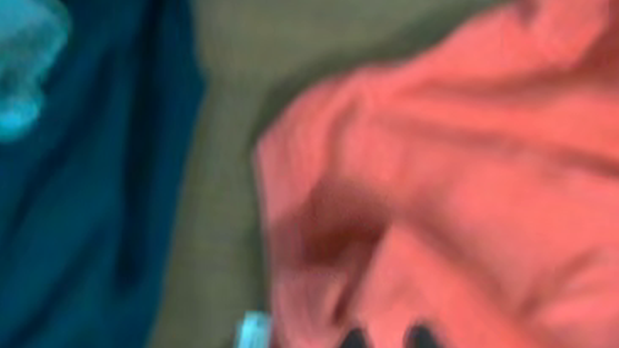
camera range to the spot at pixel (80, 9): 23.3 cm
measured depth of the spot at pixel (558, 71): 28.0 cm
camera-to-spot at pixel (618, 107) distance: 27.4 cm
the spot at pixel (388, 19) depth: 28.6 cm
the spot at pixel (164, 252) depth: 25.2 cm
